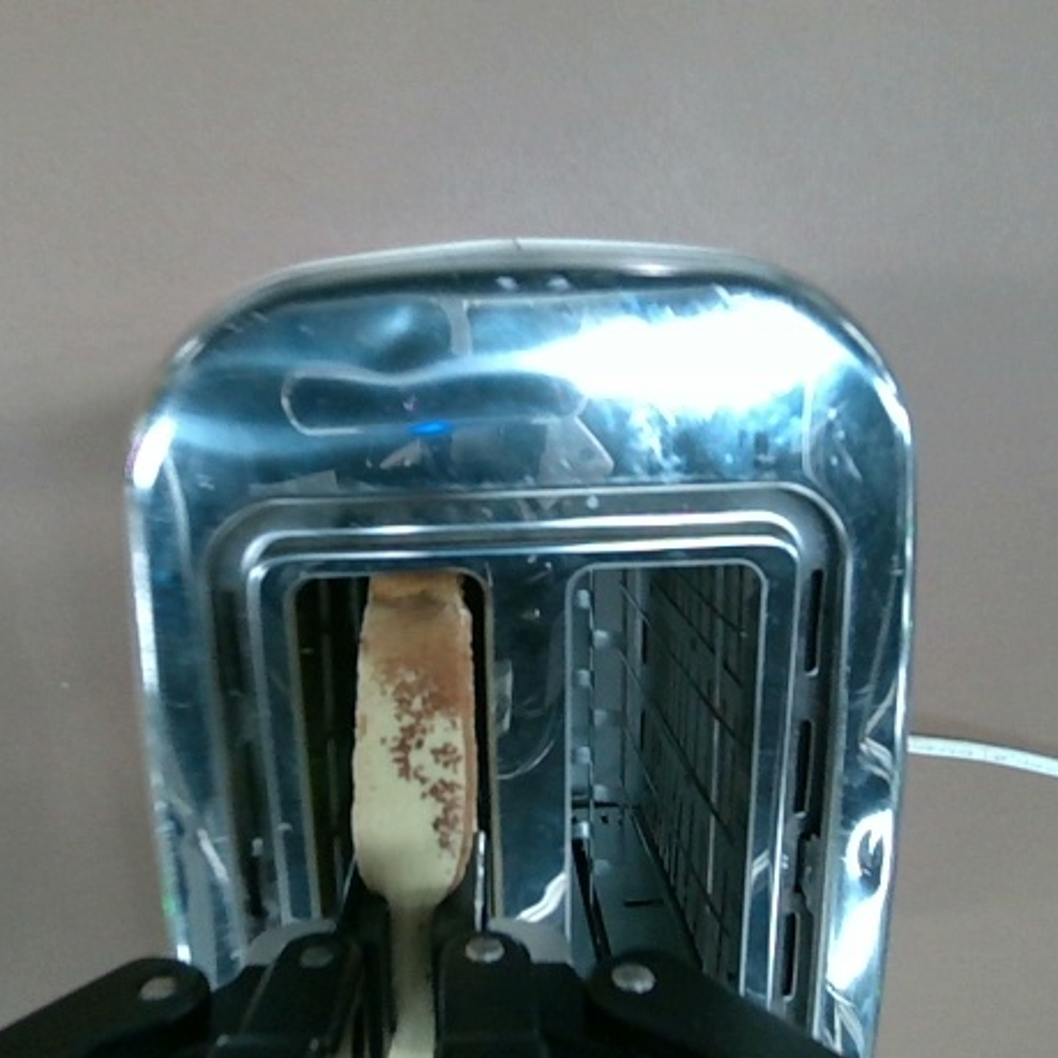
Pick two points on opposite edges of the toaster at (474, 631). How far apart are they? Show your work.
Real span ~ 14.6 cm
Endpoints: (135, 605), (907, 665)
Apparent span = sqrt((907 - 135)**2 + (665 - 605)**2) = 774 px
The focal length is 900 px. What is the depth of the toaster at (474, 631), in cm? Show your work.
Depth = focal length * real span / apparent span = 900 * 14.6 / 774 = 17.0 cm
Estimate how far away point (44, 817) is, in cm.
37.3
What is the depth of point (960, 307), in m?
0.334
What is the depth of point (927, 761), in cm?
38.0
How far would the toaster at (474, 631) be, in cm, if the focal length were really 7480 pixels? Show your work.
Depth = focal length * real span / apparent span = 7480 * 14.6 / 774 = 141.1 cm
